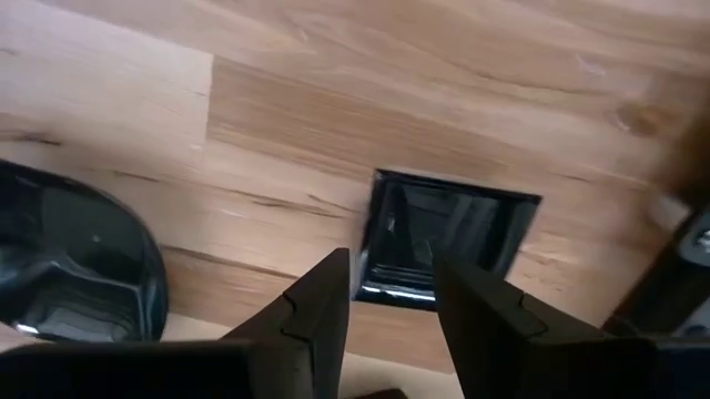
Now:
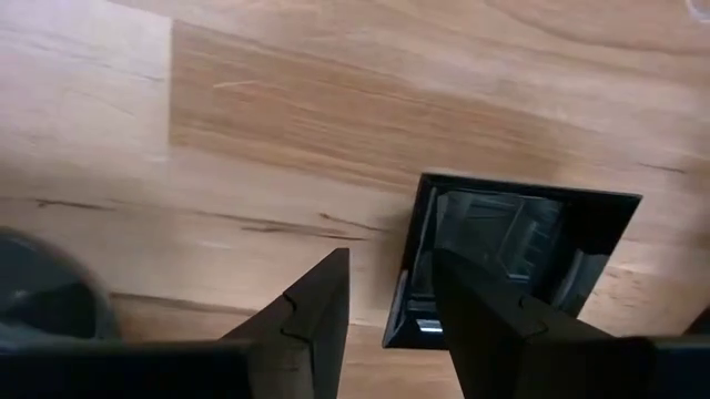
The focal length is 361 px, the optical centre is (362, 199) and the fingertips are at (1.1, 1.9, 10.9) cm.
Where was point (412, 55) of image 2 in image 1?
[377, 86]
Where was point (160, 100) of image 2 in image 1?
[202, 108]
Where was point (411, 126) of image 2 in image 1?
[374, 135]
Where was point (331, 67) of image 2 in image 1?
[319, 91]
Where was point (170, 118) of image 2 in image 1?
[208, 120]
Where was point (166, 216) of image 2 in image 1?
[199, 189]
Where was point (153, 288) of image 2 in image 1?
[185, 243]
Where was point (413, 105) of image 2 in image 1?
[376, 120]
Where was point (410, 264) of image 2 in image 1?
[372, 239]
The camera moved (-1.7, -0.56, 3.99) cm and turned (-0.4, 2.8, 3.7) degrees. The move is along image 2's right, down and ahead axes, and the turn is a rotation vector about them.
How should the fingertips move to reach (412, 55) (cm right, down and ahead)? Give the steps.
Match in image 1: (377, 86)
Lens distortion: small
With the camera's turn undone = (377, 86) rotated by (0.4, -2.8, -3.7) degrees = (352, 83)
Disparity in x = 352 - 412 = -60 px
Pixels from centre = 352 - 362 = -10 px
Depth = (focal length * move right - pixels from centre * move ahead) / disparity = (361 * (-1.7) - (-10) * 3.99) / (-60) = (-613.7 - (-39.9)) / (-60) = -573.8 / (-60) = 9.6 cm
Right of the camera = (x - centre x) * depth / focal length = (412 - 362) * 9.6 / 361 = 1.3 cm
Down from the camera = (y - centre y) * depth / focal length = (55 - 199) * 9.6 / 361 = -3.8 cm
From the fingertips = (right, down, depth) - fingertips = (1.3, -3.8, 9.6) - (1.1, 1.9, 10.9) = (0.2, -5.7, -1.3) cm
Would the fingertips close on that exact spot? no
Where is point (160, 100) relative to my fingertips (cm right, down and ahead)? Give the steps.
Match in image 1: (202, 108)
Lens distortion: small
With the camera's turn undone = (202, 108) rotated by (0.4, -2.8, -3.7) degrees = (174, 114)
Disparity in x = 174 - 160 = 14 px
Pixels from centre = 174 - 362 = -188 px
Depth = (focal length * move right - pixels from centre * move ahead) / disparity = (361 * (-1.7) - (-188) * 3.99) / 14 = (-613.7 - (-750.12)) / 14 = 136.42 / 14 = 9.7 cm
Right of the camera = (x - centre x) * depth / focal length = (160 - 362) * 9.7 / 361 = -5.4 cm
Down from the camera = (y - centre y) * depth / focal length = (100 - 199) * 9.7 / 361 = -2.7 cm
From the fingertips = (right, down, depth) - fingertips = (-5.4, -2.7, 9.7) - (1.1, 1.9, 10.9) = (-6.5, -4.6, -1.2) cm
Would the fingertips close on that exact spot? no
